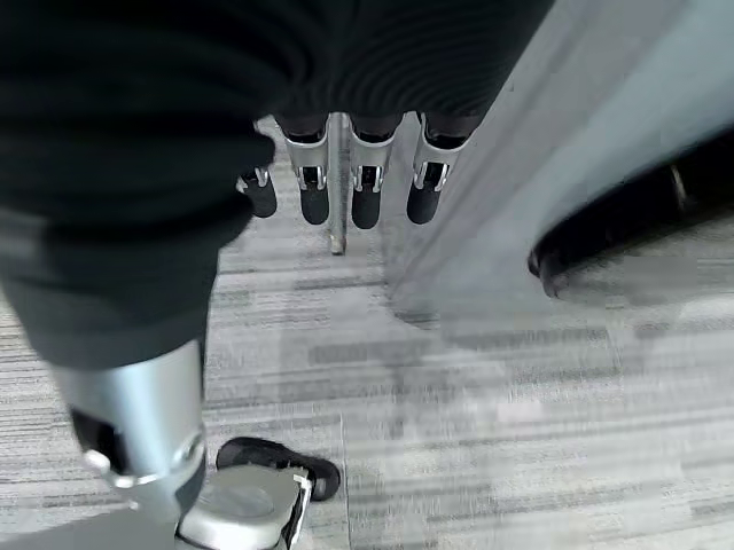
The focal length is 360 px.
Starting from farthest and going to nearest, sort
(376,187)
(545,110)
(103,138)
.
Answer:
(545,110)
(376,187)
(103,138)

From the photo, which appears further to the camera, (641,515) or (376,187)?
(641,515)

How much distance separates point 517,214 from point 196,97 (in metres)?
0.268

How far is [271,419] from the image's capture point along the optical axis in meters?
0.604

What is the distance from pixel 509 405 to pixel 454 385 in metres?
0.099

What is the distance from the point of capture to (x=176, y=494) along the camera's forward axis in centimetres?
7.8

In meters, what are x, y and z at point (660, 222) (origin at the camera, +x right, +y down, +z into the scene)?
(0.178, -0.040, 0.206)

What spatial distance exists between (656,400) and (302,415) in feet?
2.031

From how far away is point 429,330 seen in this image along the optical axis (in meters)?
0.644

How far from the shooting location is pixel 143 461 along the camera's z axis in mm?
67

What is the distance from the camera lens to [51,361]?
0.062 m

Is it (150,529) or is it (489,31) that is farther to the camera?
(150,529)

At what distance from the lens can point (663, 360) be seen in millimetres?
648

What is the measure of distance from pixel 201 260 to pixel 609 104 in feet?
0.635

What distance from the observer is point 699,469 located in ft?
2.004

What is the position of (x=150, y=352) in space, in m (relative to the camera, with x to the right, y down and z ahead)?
(-0.034, 0.010, 0.063)

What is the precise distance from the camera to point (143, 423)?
0.065 m
